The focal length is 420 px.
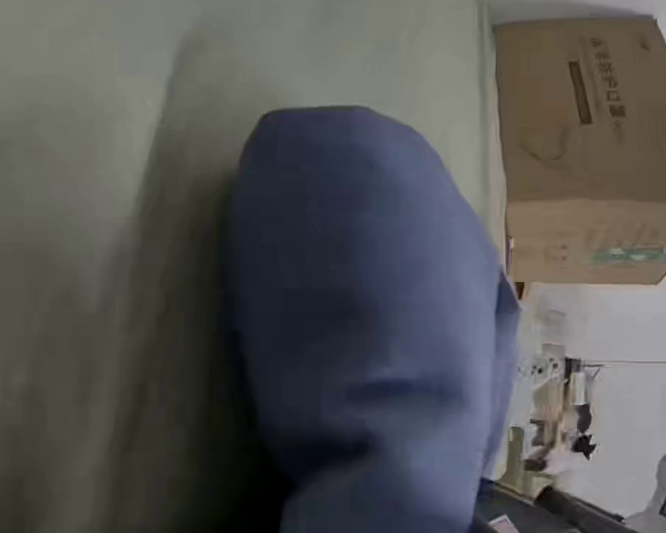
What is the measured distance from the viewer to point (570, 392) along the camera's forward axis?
240.7 centimetres

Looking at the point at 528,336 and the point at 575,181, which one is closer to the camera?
the point at 575,181

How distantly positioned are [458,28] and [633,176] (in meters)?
0.64

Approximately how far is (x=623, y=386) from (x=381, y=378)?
11.545ft

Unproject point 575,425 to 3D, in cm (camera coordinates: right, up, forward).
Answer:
(163.9, -104.7, 237.6)

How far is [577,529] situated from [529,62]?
1107mm

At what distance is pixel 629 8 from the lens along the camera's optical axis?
0.82 m

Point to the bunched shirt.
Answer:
(358, 356)

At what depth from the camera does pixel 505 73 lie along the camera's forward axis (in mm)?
946

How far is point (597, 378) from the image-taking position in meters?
2.76

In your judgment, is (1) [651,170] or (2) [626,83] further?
(2) [626,83]

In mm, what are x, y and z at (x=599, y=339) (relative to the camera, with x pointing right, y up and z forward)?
(1946, -490, 2624)

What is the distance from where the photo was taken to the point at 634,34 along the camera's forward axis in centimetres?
83.1

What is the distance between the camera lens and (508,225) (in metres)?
0.92

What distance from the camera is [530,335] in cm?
87.6

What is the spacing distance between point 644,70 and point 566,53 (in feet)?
0.69

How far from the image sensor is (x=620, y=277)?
104.3 centimetres
